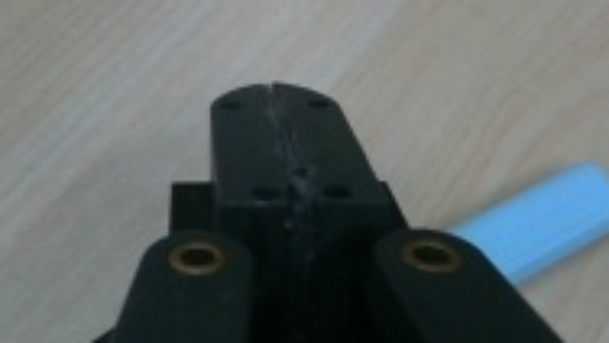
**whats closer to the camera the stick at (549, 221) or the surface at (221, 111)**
the surface at (221, 111)

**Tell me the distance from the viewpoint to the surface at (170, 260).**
7 cm

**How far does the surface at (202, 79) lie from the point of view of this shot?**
13 cm

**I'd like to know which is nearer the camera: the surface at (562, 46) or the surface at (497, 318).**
the surface at (497, 318)

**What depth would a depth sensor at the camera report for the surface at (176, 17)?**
13 cm

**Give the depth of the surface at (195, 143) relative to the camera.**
12 cm

